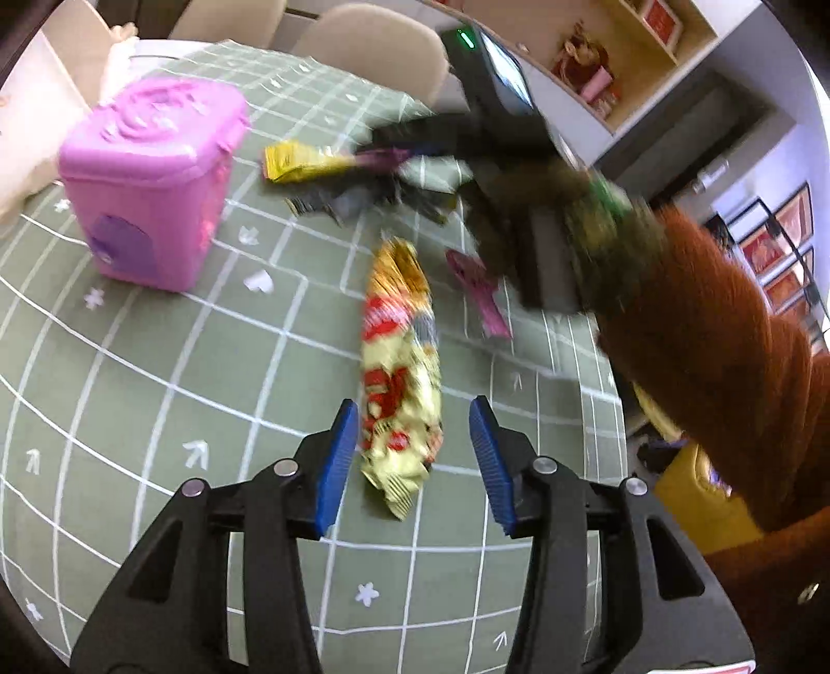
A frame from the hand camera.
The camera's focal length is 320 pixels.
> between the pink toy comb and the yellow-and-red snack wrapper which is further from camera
pink toy comb
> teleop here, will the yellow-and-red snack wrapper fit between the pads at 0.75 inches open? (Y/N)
N
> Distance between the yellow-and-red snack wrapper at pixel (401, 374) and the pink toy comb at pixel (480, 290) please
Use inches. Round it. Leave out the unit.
4
